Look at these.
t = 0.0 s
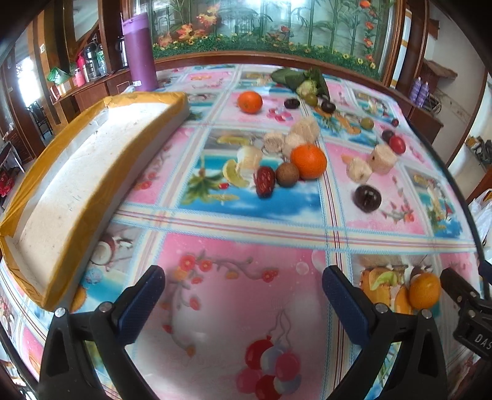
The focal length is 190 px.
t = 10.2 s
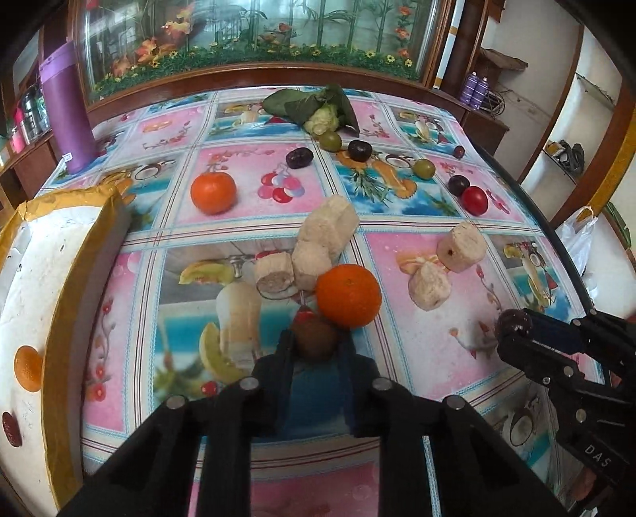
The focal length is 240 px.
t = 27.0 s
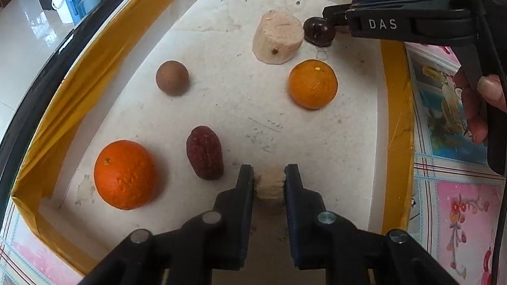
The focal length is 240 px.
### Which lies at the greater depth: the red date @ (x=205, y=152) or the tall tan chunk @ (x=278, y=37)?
The tall tan chunk is further away.

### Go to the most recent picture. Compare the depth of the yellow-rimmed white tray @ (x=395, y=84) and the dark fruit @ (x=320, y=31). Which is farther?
It's the dark fruit.

